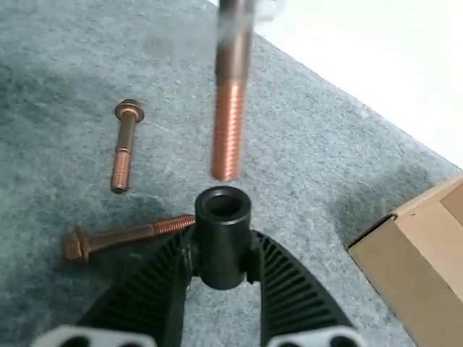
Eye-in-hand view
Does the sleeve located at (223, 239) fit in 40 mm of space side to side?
Yep
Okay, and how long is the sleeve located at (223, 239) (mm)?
39 mm
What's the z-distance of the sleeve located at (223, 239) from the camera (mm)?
105 mm
